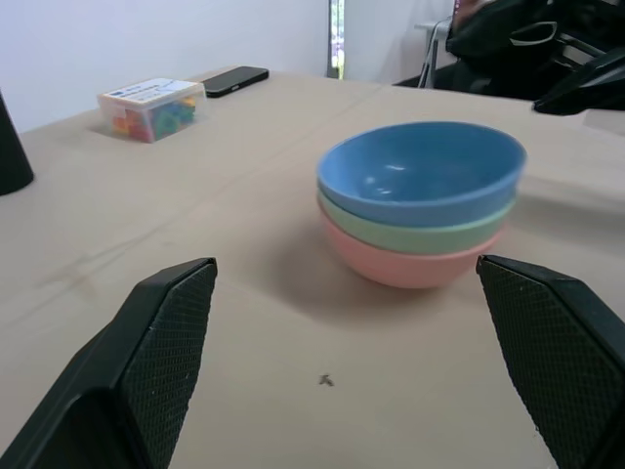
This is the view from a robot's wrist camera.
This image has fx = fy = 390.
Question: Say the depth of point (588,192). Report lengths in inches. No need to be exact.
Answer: Point (588,192) is at a depth of 15 inches.

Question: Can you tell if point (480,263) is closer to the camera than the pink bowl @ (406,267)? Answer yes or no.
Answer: yes

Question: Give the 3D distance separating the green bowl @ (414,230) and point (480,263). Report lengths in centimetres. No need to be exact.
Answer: Straight-line distance, the green bowl @ (414,230) to point (480,263): 13 centimetres.

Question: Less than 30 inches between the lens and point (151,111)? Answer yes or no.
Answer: yes

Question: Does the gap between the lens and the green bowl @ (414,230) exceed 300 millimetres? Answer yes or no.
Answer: no

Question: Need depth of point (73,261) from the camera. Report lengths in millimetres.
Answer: Measured from the camera, point (73,261) is 334 millimetres away.

